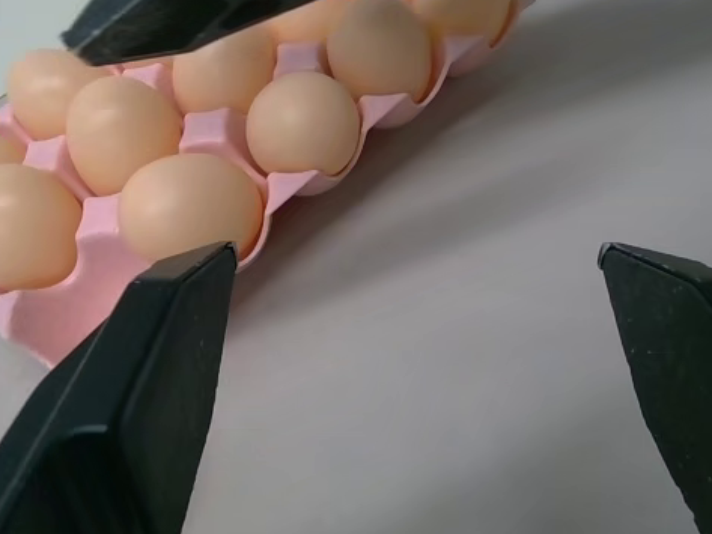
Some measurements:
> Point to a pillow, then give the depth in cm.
The camera can't see the pillow from here.
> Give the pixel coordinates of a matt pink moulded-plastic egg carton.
92,263
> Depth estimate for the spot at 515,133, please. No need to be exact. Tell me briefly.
I'd estimate 22cm.
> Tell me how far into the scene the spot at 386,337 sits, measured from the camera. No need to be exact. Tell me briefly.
I'd estimate 18cm.
